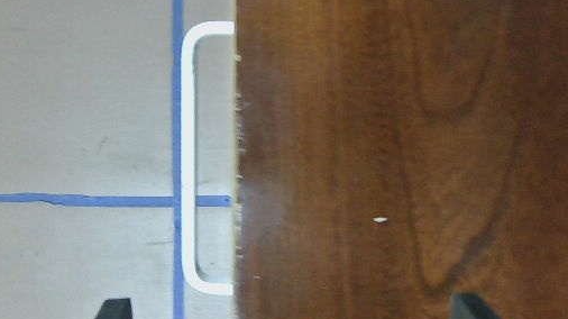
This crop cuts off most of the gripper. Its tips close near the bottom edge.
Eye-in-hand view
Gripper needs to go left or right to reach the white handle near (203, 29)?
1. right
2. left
2
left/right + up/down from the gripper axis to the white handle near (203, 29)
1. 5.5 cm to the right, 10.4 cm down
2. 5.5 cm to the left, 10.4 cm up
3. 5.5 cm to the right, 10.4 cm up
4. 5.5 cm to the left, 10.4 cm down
2
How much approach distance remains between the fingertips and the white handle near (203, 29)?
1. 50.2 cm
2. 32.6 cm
2
